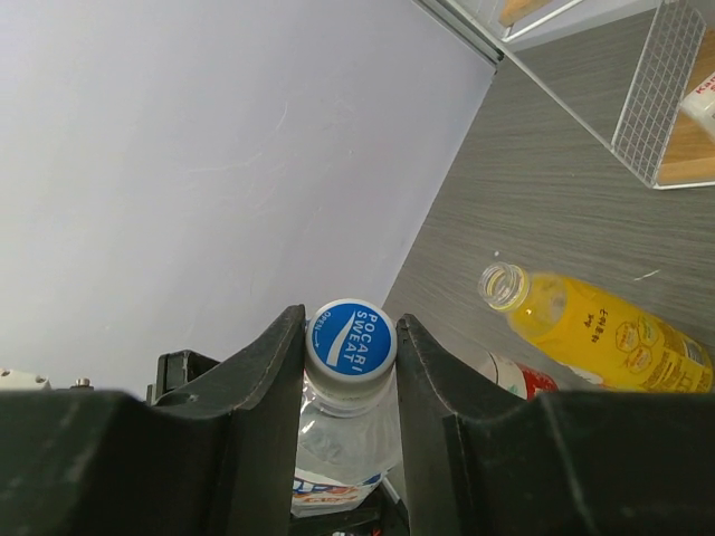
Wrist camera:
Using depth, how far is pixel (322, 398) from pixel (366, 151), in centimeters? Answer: About 70.8 centimeters.
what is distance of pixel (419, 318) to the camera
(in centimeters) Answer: About 69.4 centimeters.
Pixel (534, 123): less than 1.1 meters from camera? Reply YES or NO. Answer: YES.
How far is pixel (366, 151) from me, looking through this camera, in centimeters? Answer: About 79.7 centimeters.
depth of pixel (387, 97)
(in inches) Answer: About 31.0 inches.
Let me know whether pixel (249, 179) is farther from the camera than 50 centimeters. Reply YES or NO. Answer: YES.
